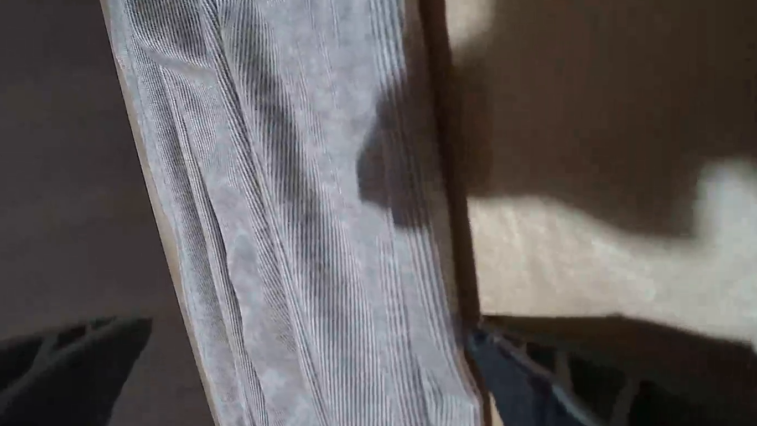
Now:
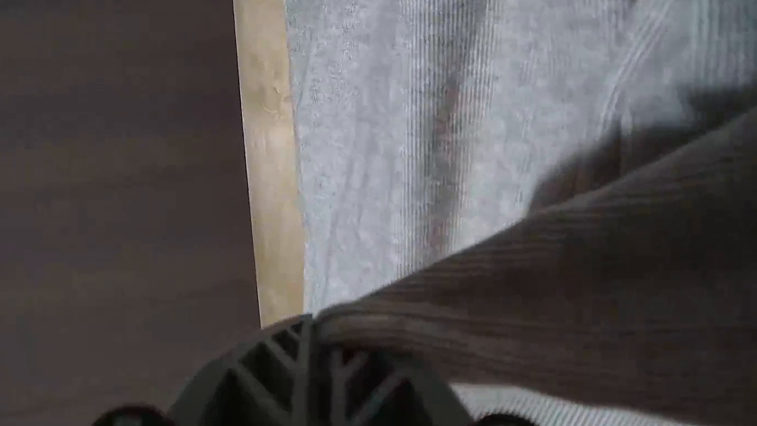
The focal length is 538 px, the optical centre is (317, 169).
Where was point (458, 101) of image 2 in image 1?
[176, 137]
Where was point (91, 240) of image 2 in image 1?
[53, 289]
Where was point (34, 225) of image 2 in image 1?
[1, 282]
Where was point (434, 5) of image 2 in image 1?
[152, 91]
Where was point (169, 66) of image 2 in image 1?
[100, 129]
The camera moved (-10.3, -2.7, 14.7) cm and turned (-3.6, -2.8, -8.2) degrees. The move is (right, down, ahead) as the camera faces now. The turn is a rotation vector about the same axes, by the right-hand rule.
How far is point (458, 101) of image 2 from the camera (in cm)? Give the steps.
Same point in image 1: (176, 137)
Lens distortion: small
Without the rotation = (176, 137) rotated by (3.6, 2.8, 8.2) degrees = (211, 86)
Shift in x = 211 - 458 = -247 px
Pixels from centre = 211 - 317 = -106 px
Depth = (focal length * move right - pixels from centre * move ahead) / shift = (538 * (-10.3) - (-106) * 14.7) / (-247) = (-5541.4 - (-1558.2)) / (-247) = -3983.2 / (-247) = 16.1 cm
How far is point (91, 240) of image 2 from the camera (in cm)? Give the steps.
Same point in image 1: (53, 289)
Lens distortion: too large to triangulate
Depth by eye ~ 96.6 cm
